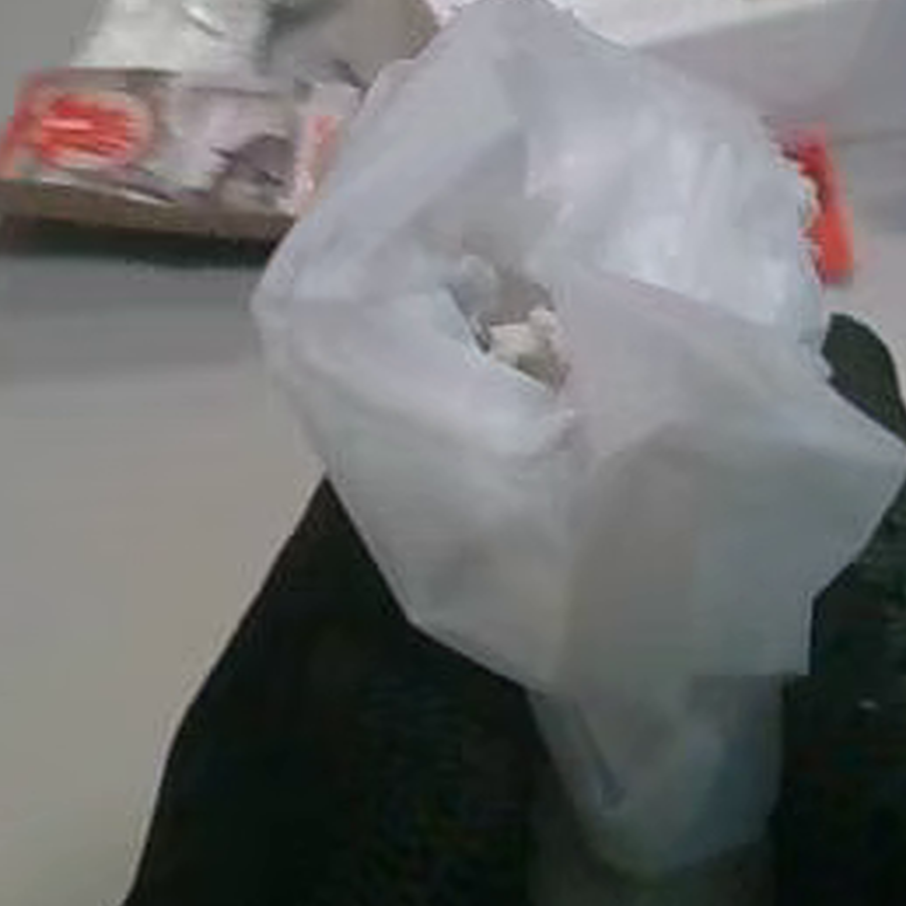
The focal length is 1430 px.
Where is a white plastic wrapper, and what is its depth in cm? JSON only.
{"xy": [543, 316], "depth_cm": 6.9}
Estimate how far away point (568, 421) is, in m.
0.064
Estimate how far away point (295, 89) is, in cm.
28.1
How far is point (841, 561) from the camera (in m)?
0.064
